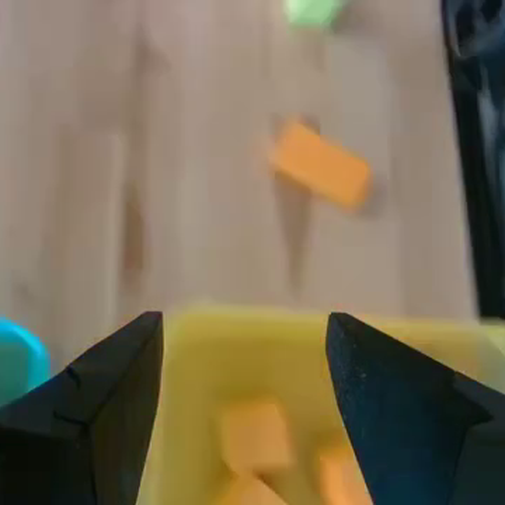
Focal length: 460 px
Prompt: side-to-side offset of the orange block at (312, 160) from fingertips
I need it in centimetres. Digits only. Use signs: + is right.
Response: 5.2

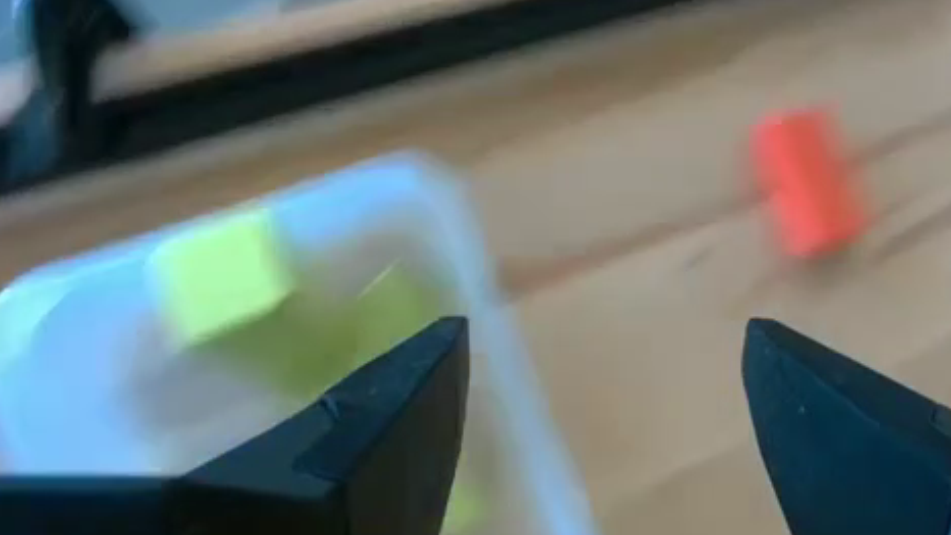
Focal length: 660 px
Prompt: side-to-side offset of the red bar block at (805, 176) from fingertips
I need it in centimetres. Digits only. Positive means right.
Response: 9.7

